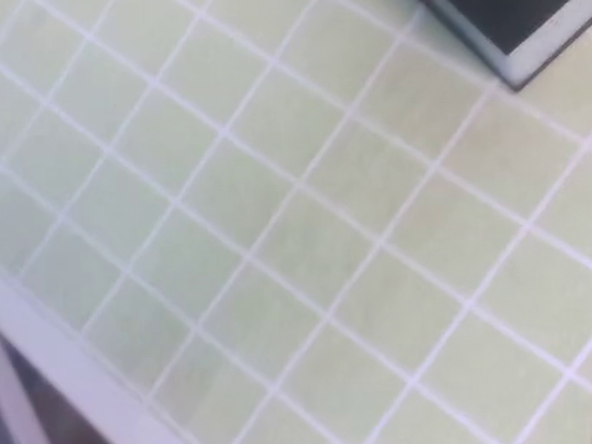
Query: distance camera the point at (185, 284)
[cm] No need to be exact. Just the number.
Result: 41
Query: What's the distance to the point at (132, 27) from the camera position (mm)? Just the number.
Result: 459
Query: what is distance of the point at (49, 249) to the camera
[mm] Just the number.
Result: 445
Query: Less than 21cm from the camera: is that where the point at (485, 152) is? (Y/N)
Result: N
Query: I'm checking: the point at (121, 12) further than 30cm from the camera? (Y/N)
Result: Y
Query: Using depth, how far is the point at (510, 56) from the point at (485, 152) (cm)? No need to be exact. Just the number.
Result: 4
